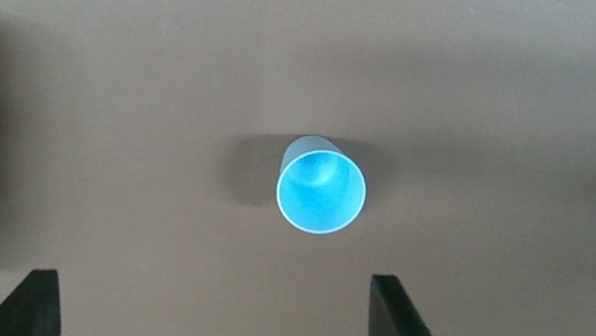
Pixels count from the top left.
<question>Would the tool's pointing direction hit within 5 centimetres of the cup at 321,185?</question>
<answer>No.</answer>
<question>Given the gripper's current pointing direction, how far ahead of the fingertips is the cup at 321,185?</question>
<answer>Roughly 14.8 inches ahead of the tips.</answer>
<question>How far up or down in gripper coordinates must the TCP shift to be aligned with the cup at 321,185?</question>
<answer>It's 2.2 inches down in the gripper's frame.</answer>
